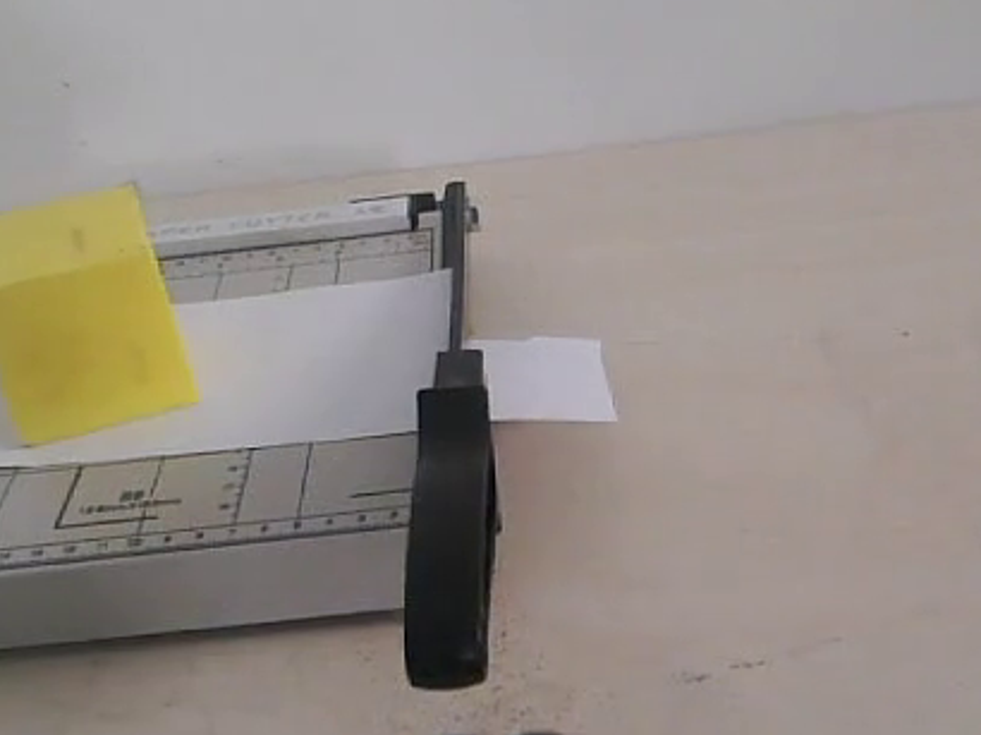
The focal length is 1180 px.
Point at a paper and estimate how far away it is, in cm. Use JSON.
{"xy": [305, 365], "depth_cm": 43.5}
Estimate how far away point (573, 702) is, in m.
0.346
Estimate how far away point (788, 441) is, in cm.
43.2
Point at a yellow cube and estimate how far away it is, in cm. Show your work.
Location: (65, 298)
Edges: (37, 206), (105, 428)
Apparent size = sqrt((105 - 37)**2 + (428 - 206)**2) = 232 px
Actual size ~ 8.1 cm
Distance from the camera = focal length * actual size / apparent size = 1180 * 8.1 / 232 = 41.2 cm
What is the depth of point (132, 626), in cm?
37.5
